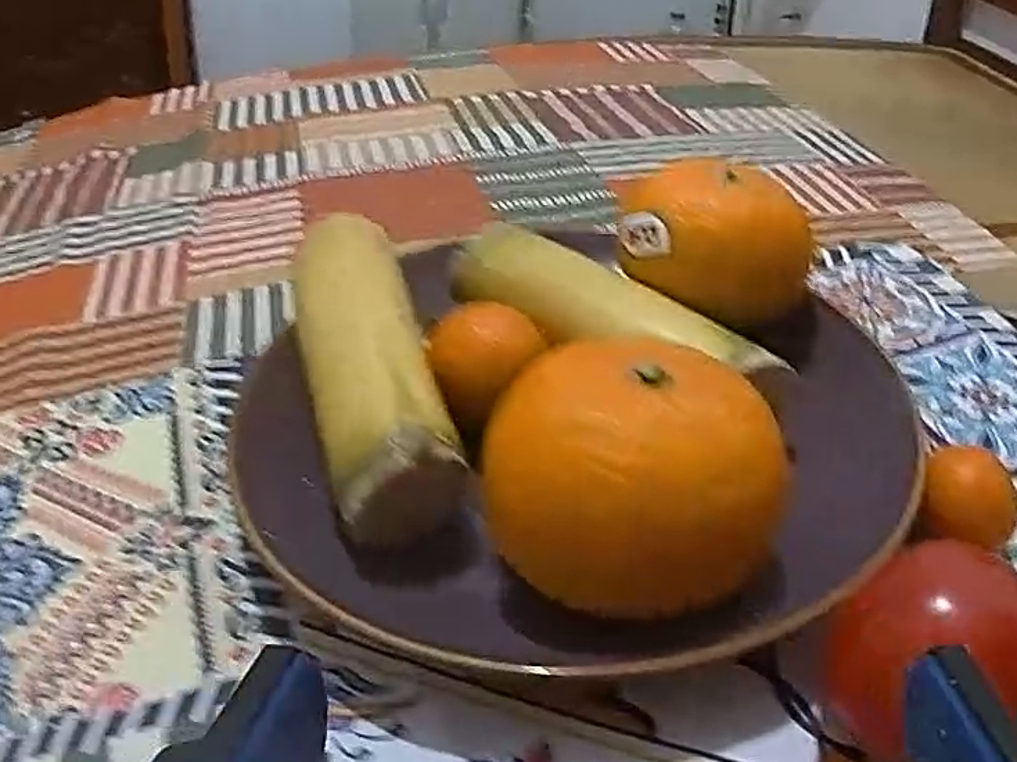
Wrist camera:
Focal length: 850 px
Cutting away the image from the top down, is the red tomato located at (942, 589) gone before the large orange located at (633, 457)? No.
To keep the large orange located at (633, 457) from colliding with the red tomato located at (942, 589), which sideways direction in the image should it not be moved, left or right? Right.
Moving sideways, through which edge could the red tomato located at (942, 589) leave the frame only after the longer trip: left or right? Left.
